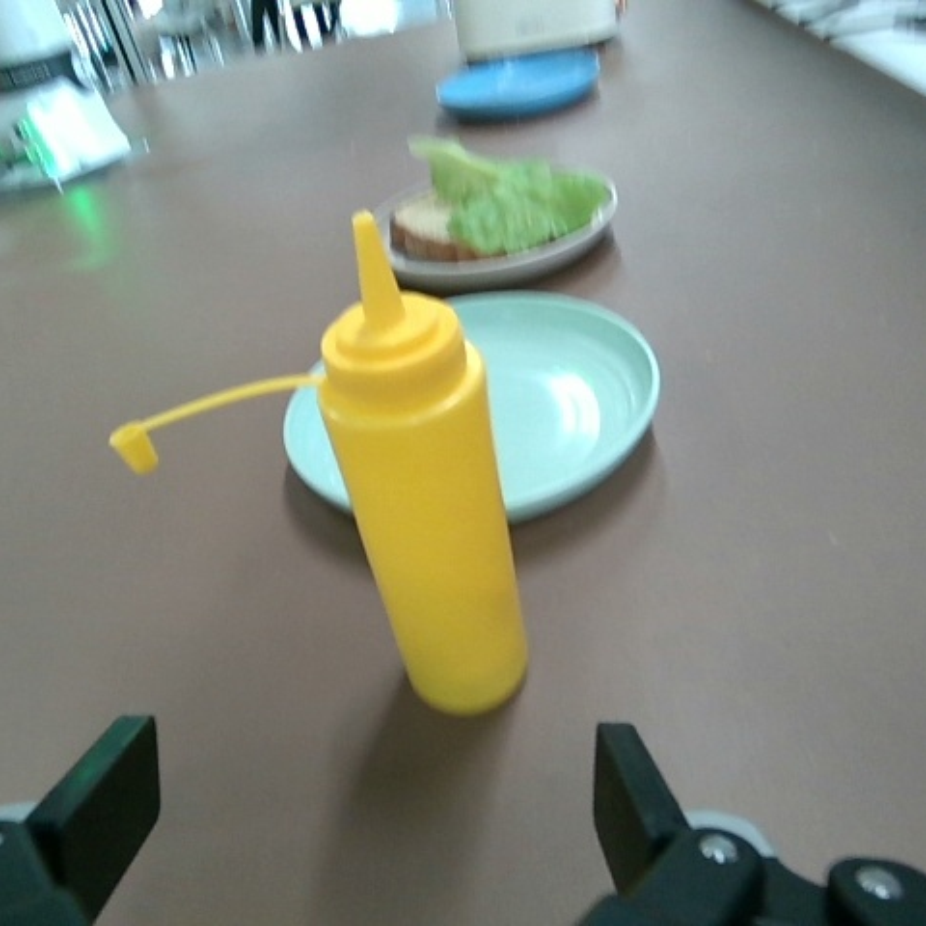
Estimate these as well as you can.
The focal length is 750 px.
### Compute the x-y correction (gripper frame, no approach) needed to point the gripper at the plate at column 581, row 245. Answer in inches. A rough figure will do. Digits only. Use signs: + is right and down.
(5, -7)

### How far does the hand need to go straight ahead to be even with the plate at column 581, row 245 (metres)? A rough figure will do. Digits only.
0.38

